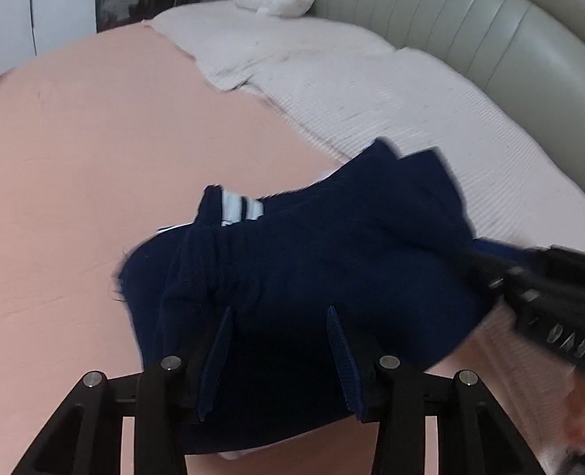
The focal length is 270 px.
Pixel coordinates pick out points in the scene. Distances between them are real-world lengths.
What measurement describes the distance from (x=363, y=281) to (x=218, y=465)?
15.1 centimetres

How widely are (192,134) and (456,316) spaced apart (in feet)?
1.10

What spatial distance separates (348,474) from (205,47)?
76.4cm

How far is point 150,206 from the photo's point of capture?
0.24 metres

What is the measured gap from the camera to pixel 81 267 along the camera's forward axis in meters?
0.18

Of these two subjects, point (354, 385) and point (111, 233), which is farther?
point (111, 233)

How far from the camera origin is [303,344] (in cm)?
13.2

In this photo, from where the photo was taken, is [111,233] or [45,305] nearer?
[45,305]

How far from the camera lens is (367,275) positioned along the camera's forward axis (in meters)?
0.15

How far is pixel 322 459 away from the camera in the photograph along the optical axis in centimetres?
14.7

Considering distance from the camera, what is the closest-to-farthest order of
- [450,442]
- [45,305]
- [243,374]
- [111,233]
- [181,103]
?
[450,442], [243,374], [45,305], [111,233], [181,103]

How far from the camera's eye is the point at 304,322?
0.14 metres

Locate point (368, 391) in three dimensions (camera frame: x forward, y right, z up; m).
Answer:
(0.068, 0.022, -0.043)

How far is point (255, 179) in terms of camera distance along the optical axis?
0.29 m

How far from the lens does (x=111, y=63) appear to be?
433mm

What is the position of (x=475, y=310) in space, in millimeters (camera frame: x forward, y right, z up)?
(149, 121, -47)

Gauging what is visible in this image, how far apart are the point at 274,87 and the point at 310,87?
62 millimetres

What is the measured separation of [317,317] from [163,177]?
0.22 metres

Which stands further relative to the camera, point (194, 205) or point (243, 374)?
point (194, 205)

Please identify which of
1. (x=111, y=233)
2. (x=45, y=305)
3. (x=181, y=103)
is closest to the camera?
(x=45, y=305)

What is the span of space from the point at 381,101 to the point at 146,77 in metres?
0.43

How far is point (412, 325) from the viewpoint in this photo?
0.463 feet

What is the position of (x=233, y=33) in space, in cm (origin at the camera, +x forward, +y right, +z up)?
(56.9, -14.4, 53.2)
